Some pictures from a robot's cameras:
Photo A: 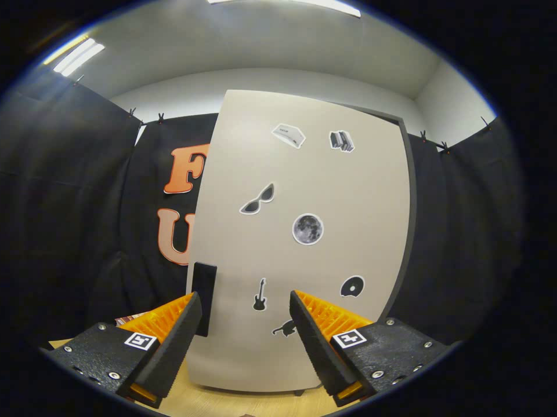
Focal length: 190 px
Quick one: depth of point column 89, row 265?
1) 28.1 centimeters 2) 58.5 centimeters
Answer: 2) 58.5 centimeters
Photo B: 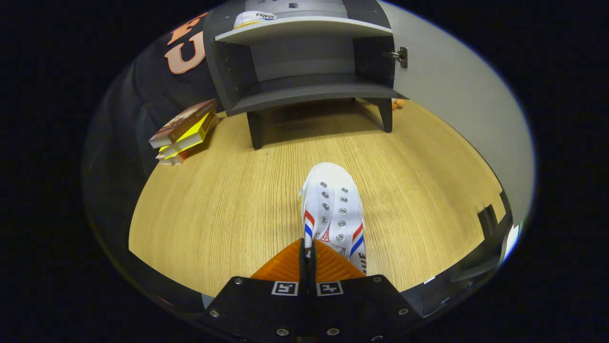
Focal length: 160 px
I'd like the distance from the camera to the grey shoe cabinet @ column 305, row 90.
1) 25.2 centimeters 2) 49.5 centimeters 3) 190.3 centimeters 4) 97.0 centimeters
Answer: 1) 25.2 centimeters
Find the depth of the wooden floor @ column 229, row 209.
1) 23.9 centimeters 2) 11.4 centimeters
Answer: 1) 23.9 centimeters
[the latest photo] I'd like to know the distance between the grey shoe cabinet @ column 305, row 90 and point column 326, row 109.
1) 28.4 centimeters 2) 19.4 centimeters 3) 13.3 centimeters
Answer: 2) 19.4 centimeters
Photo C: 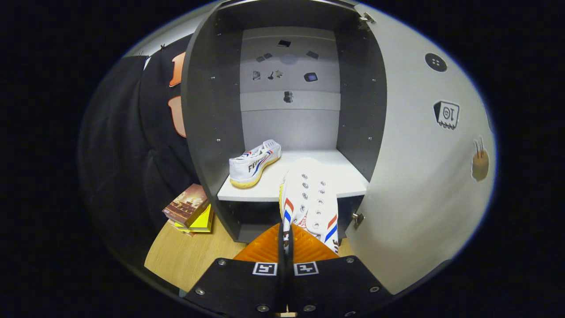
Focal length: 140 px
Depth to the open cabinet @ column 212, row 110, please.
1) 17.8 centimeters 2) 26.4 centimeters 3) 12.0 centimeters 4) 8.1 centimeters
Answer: 2) 26.4 centimeters
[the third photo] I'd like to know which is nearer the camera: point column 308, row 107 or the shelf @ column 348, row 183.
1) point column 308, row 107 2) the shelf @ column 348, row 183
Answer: 2) the shelf @ column 348, row 183
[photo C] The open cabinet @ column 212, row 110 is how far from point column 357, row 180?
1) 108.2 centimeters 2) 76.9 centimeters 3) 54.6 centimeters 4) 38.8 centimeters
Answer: 4) 38.8 centimeters
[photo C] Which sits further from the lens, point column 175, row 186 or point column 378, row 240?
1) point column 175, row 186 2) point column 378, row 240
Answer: 1) point column 175, row 186
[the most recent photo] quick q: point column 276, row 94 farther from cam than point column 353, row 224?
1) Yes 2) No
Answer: 1) Yes
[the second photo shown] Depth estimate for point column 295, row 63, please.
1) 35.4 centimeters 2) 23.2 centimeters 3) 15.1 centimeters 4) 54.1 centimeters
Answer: 1) 35.4 centimeters
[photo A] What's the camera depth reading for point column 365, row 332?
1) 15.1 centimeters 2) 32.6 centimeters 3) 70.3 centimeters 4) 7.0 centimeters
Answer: 4) 7.0 centimeters
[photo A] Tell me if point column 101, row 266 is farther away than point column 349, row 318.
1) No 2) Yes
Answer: 2) Yes
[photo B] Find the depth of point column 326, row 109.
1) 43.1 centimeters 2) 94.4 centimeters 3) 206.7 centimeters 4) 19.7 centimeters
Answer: 1) 43.1 centimeters
